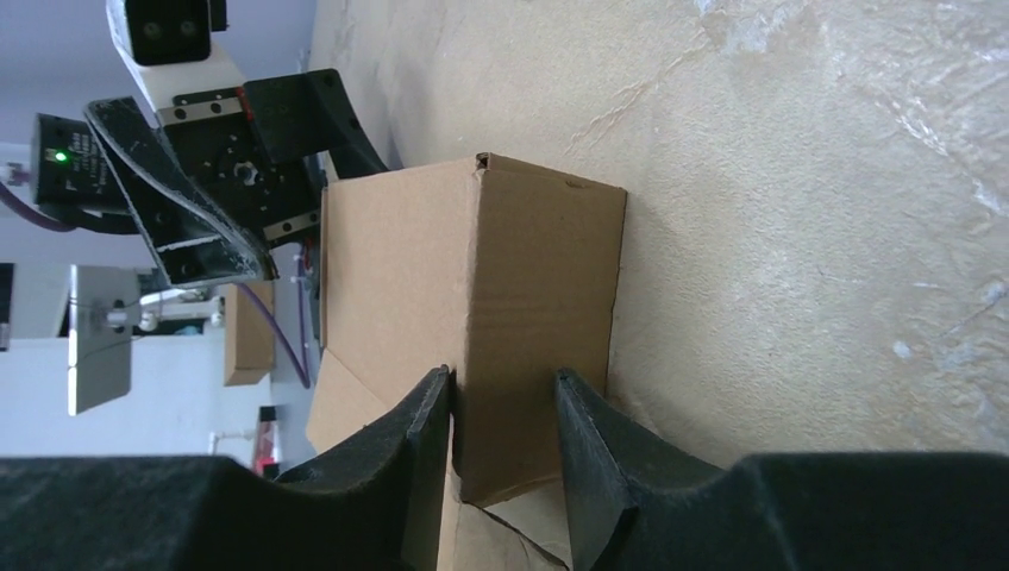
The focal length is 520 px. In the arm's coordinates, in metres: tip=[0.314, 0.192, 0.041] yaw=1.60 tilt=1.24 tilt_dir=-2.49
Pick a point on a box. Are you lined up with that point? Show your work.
Box: at (471, 243)
Spot straight below the gripper: (594, 377)
Offset right in the picture ≈ 0.014 m, ignoring height (the point only appears left of the landing spot because of the viewpoint)
Offset up in the picture ≈ 0.038 m
Picture right, in the arm's axes = (cos(yaw), sin(yaw)) = (cos(1.60), sin(1.60)) = (-0.029, 1.000)
Picture up, in the arm's axes = (-sin(yaw), cos(yaw)) = (-1.000, -0.029)
Move = offset right · picture right + offset up · picture up = 0.014 · (-0.029, 1.000) + 0.038 · (-1.000, -0.029) = (-0.038, 0.013) m
New position = tip + move = (0.314, 0.192) + (-0.038, 0.013) = (0.276, 0.205) m
Length of the move = √((-0.038)² + 0.013²) = 0.040 m
Lined up (within 0.02 m)? 0.040 ≥ 0.02, so no
